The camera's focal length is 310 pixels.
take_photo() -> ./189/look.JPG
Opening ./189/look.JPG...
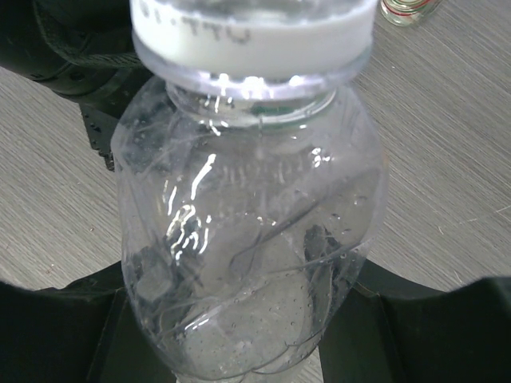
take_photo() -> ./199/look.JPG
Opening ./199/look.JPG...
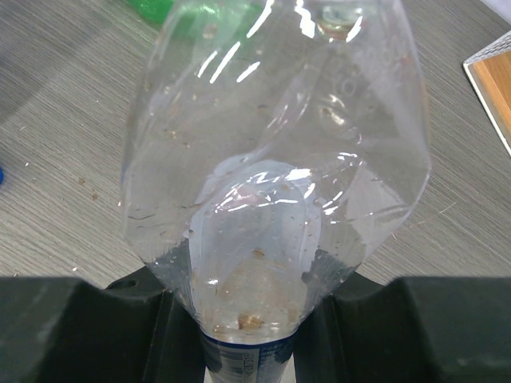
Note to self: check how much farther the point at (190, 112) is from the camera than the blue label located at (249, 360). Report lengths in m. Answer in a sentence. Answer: The point at (190, 112) sits 0.211 m further back.
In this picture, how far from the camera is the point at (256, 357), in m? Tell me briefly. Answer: Roughly 0.074 m.
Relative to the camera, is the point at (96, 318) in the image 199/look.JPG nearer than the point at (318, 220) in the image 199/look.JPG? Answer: yes
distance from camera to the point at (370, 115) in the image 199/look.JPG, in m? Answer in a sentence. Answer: The camera is 0.336 m from the point at (370, 115) in the image 199/look.JPG.
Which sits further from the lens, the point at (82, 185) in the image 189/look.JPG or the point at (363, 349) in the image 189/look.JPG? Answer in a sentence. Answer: The more distant is the point at (82, 185) in the image 189/look.JPG.
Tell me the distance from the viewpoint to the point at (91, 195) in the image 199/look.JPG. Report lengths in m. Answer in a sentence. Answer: It's about 0.260 m away.
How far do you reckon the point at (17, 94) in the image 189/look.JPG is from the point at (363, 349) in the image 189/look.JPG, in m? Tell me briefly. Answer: approx 0.366 m
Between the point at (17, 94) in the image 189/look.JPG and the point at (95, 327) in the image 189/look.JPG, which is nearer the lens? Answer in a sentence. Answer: The point at (95, 327) in the image 189/look.JPG is closest.
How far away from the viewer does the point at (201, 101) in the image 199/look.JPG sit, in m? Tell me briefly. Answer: Roughly 0.290 m.
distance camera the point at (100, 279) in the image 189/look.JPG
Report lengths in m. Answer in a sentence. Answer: It's roughly 0.079 m from the lens.
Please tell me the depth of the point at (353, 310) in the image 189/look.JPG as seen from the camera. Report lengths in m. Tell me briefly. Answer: Roughly 0.073 m.
